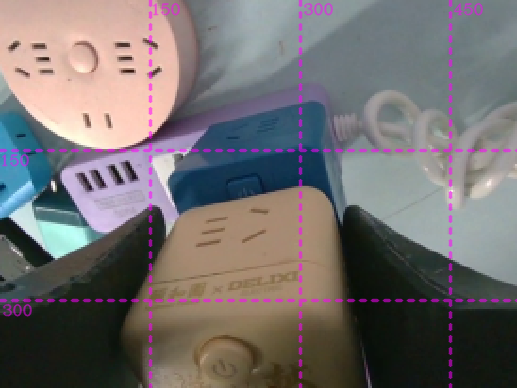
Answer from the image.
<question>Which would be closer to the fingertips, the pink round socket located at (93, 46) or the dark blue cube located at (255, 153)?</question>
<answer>dark blue cube</answer>
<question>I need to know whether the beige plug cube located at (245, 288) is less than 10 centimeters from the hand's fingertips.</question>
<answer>Yep.</answer>
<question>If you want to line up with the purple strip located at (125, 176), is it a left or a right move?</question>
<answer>left</answer>
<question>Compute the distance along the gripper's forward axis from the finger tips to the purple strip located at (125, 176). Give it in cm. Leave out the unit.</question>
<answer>5.9</answer>
